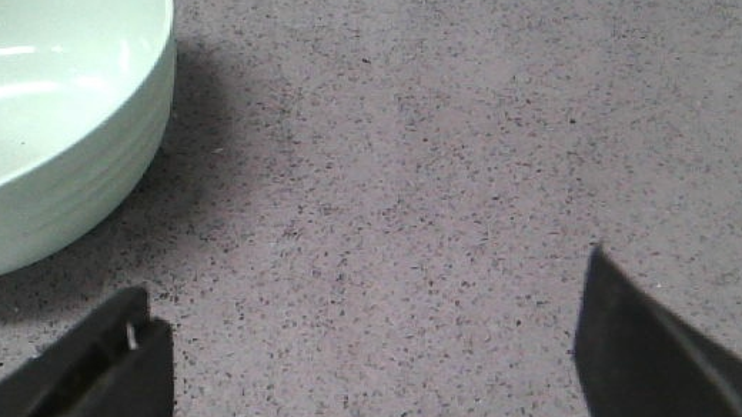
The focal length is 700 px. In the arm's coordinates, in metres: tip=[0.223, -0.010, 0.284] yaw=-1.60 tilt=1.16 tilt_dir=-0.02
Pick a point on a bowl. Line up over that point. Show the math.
Bowl: pixel (40, 49)
Spot straight below the gripper: below the image
Gap right in the image ≈ -0.183 m
Gap up in the image ≈ 0.255 m
Image right, in the arm's axes = (cos(yaw), sin(yaw)) = (cos(-1.60), sin(-1.60)) = (-0.029, -1.000)
Image up, in the arm's axes = (-sin(yaw), cos(yaw)) = (1.000, -0.029)
Move = gap right × image right + gap up × image up = -0.183 × (-0.029, -1.000) + 0.255 × (1.000, -0.029) = (0.260, 0.176) m
Goal = tip + move = (0.223, -0.010) + (0.260, 0.176) = (0.483, 0.166) m
Length of the move = √(0.260² + 0.176²) = 0.314 m
Already lined up (within 0.02 m)? 0.314 ≥ 0.02, so no
